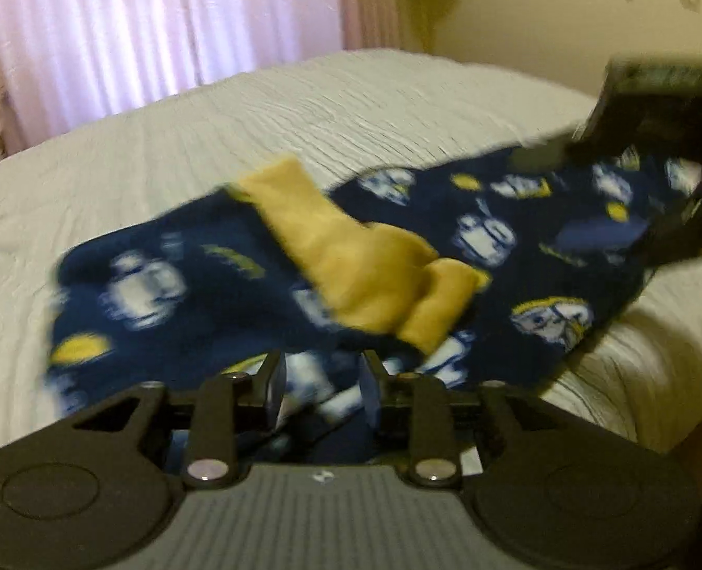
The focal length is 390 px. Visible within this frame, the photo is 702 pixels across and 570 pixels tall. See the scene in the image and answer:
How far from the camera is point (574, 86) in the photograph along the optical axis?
1445 millimetres

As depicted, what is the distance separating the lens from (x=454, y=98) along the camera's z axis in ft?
2.486

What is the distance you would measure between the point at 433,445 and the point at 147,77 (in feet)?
6.409

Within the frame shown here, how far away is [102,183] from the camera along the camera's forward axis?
21.81 inches

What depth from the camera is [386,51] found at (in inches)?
52.77

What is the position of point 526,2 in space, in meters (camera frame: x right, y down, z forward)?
(0.905, -1.369, 1.420)

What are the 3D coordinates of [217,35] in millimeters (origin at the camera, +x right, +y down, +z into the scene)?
(-620, -1196, 1520)

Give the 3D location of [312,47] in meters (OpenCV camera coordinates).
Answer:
(-0.184, -1.249, 1.785)

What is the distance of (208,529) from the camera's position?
1.88 inches

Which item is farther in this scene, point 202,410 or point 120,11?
point 120,11

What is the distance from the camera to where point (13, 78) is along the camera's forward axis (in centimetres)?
108.6

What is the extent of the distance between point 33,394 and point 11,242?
382 mm

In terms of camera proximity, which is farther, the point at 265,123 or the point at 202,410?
the point at 265,123

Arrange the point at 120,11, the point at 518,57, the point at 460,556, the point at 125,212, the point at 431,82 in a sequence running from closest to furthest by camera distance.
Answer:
the point at 460,556 < the point at 125,212 < the point at 431,82 < the point at 120,11 < the point at 518,57

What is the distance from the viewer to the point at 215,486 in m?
0.059

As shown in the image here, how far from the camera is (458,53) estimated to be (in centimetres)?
197.6

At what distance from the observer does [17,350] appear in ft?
0.808

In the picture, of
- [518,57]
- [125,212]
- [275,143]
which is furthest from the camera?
[518,57]

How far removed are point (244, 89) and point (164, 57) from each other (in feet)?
2.839

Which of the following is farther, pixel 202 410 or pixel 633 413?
pixel 633 413

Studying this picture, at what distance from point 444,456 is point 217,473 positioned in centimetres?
4.2

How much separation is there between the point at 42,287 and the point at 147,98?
1.605 m

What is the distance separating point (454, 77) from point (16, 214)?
1.077m
